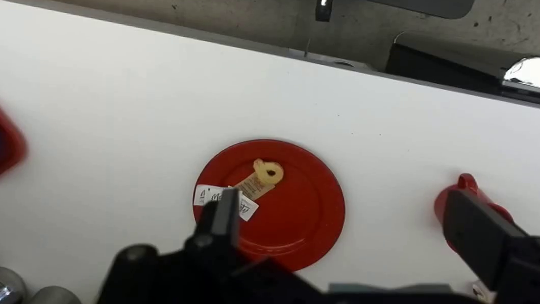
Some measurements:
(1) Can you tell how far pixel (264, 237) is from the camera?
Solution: 67.8 cm
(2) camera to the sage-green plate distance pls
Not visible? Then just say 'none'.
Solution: none
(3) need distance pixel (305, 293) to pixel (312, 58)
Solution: 53.1 cm
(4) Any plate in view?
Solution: yes
